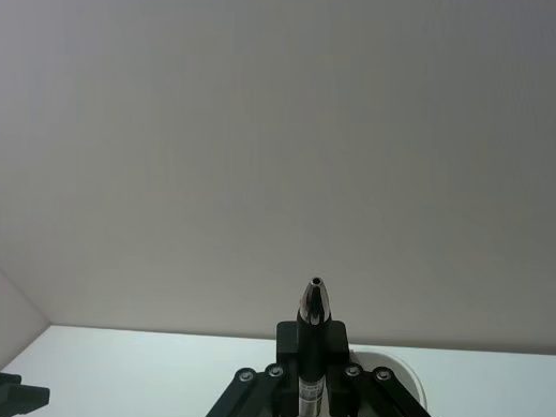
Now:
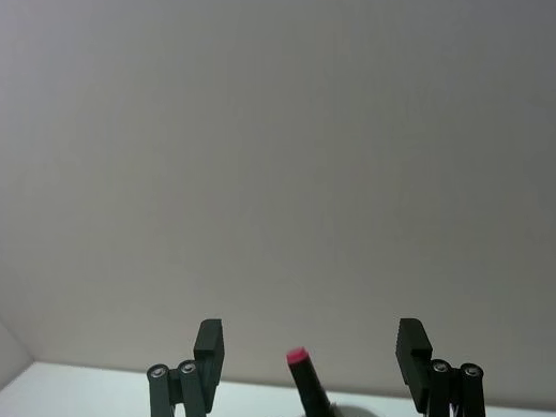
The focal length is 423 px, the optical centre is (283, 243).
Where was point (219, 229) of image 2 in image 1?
[222, 180]
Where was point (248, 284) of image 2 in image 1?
[254, 237]
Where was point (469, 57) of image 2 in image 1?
out of view
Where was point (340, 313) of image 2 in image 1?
[350, 265]
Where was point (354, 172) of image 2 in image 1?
[364, 108]
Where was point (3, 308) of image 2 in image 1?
[14, 271]
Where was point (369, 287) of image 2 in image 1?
[380, 236]
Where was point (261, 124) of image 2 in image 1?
[263, 60]
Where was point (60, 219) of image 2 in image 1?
[61, 176]
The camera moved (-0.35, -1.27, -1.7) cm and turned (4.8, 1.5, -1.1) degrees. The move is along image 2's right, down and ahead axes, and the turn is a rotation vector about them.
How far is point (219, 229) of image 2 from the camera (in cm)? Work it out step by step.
Match in image 1: (222, 180)
Lens distortion: small
Without the rotation = (222, 180) rotated by (-4.8, -1.5, 1.1) degrees = (212, 214)
Disparity in y = 214 - 229 = -15 px
Pixels from centre = 214 - 243 = -29 px
Depth = (focal length * move down - pixels from centre * move ahead) / disparity = (423 * (-1.27) - (-29) * (-1.7)) / (-15) = (-537.21 - 49.3) / (-15) = -586.51 / (-15) = 39.1 cm
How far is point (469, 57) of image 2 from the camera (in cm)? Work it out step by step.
Match in image 1: out of view, so can't triangulate
Depth ~ 22.5 cm
